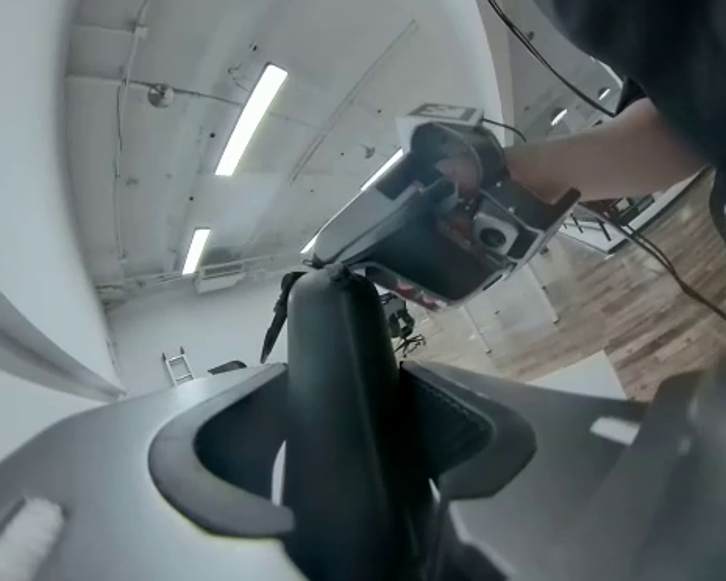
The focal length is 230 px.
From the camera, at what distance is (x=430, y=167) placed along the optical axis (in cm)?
15.8

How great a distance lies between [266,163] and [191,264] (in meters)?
1.799

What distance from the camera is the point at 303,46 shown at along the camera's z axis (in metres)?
1.402

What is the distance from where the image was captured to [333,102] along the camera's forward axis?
2.246 meters

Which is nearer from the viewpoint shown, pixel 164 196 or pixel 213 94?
pixel 213 94

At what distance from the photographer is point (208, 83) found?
1269 mm

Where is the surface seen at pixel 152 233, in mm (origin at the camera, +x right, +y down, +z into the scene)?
(-2774, -657, 2369)

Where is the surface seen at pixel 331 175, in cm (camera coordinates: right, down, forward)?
(-51.2, -190.8, 359.0)

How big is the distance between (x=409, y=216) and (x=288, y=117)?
2783 millimetres

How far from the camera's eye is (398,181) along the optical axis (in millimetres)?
154

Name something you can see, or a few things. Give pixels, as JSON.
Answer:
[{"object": "case", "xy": [347, 434]}]

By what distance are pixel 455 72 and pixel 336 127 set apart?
2067mm

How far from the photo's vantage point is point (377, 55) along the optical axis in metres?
1.844

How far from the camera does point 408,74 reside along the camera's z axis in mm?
2290

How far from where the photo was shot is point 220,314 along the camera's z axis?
4.133 m

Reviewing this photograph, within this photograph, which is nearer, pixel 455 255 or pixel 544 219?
pixel 544 219

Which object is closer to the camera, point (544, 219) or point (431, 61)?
point (544, 219)

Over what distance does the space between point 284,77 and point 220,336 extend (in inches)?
165.61
